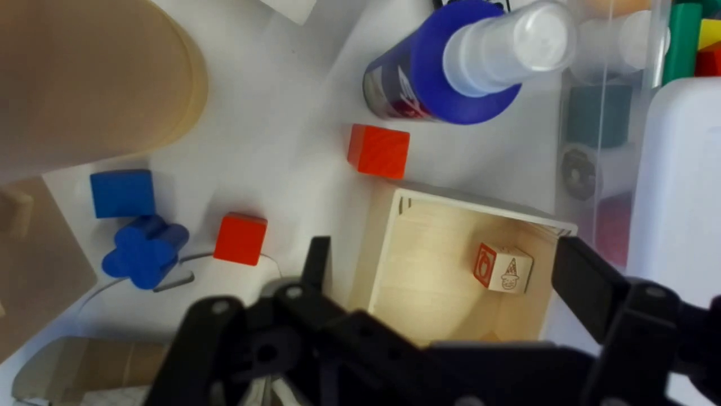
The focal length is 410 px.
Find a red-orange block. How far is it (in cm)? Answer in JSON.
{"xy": [379, 144], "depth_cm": 25.5}
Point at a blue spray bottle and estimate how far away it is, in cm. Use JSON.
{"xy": [446, 78], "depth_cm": 16.9}
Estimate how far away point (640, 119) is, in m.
0.227
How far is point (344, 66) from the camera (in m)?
0.299
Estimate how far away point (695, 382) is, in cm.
11.6
